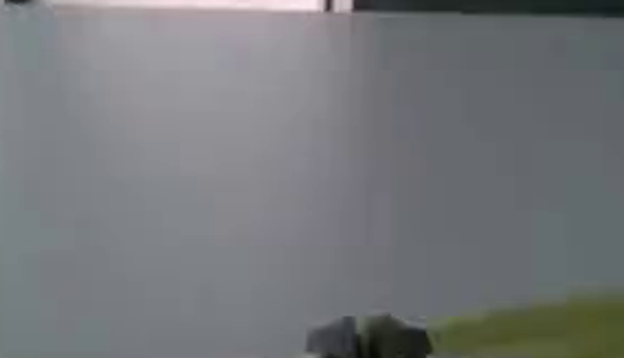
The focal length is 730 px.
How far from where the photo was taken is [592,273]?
0.259 metres

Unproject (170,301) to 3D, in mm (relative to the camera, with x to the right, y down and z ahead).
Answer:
(-47, 41, 242)

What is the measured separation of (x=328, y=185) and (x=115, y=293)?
100 mm

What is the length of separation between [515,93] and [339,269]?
0.588 feet

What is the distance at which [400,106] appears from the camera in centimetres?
36.7

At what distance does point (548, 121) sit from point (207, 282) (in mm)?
197

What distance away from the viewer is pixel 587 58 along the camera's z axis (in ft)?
1.413

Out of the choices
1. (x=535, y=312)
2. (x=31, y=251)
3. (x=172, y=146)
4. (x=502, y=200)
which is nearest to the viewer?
(x=535, y=312)

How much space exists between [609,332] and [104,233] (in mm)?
180

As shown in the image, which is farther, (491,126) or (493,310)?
(491,126)

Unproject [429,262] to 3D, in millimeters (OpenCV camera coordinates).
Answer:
(43, 30, 263)

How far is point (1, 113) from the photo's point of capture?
35.2 cm

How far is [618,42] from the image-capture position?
45.3 cm

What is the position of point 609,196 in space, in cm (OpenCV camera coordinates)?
(12.5, 0.7, 30.3)

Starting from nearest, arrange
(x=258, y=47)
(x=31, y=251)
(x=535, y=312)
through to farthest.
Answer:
(x=535, y=312)
(x=31, y=251)
(x=258, y=47)

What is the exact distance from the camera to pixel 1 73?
39.0cm

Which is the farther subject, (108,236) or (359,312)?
(108,236)

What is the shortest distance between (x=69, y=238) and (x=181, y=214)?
0.042 meters

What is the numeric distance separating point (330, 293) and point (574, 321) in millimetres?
81

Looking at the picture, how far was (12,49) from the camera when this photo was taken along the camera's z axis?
417mm

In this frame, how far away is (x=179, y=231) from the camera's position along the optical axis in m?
0.275

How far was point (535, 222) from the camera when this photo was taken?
0.285 m

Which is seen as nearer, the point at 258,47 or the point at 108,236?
the point at 108,236
